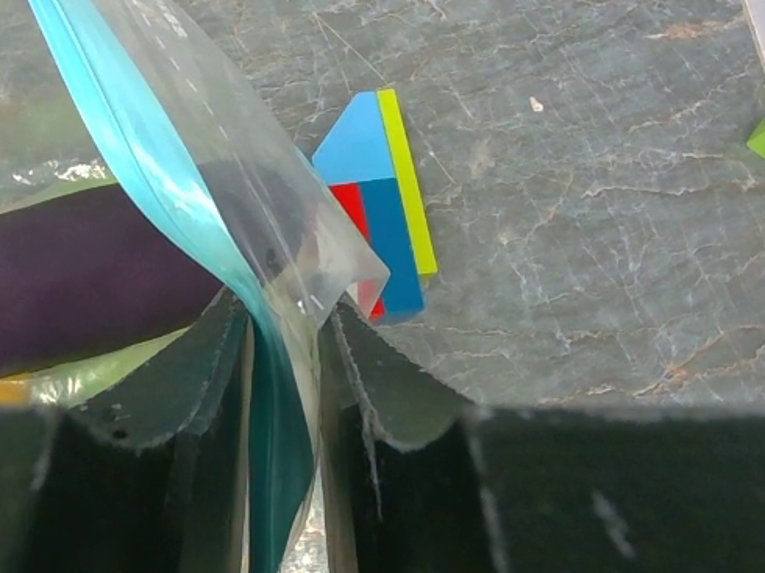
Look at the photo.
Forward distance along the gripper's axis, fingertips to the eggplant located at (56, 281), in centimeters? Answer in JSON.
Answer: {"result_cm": 2.4}
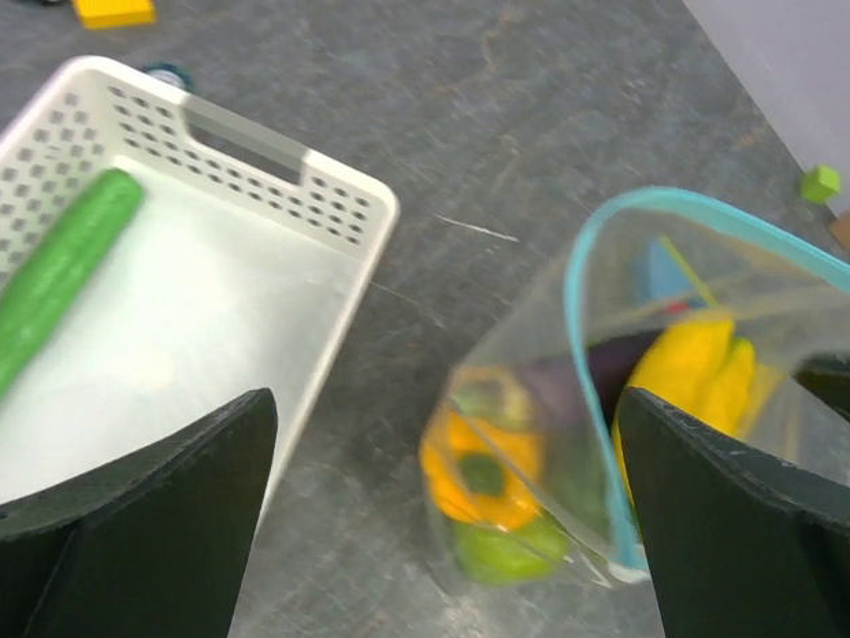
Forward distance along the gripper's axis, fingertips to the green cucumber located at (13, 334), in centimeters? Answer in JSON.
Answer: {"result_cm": 13.3}
